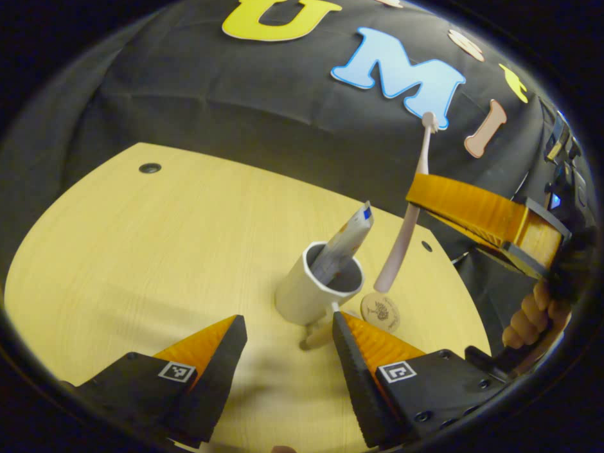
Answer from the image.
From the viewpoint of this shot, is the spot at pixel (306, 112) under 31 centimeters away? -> Nope.
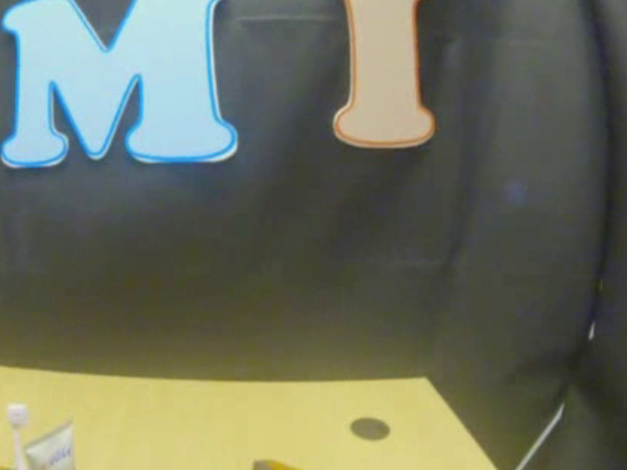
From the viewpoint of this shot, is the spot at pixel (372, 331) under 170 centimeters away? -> Yep.
